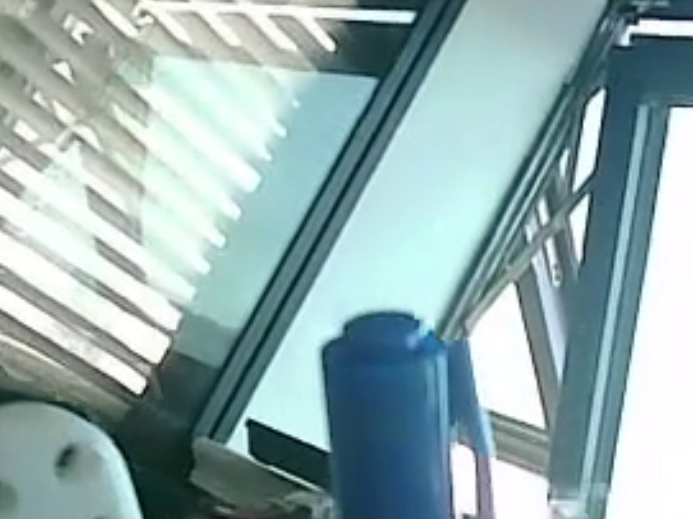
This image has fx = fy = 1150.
The blue pen near (x=397, y=515) has a depth from the camera of 11 centimetres.
Compared with the surface at (x=415, y=494), the surface at (x=254, y=134) is farther from the lens by 73 centimetres.
Along the camera's viewing axis, the surface at (x=198, y=246) is 83 centimetres out.
The scene depth at the surface at (x=223, y=203) is 83 centimetres.
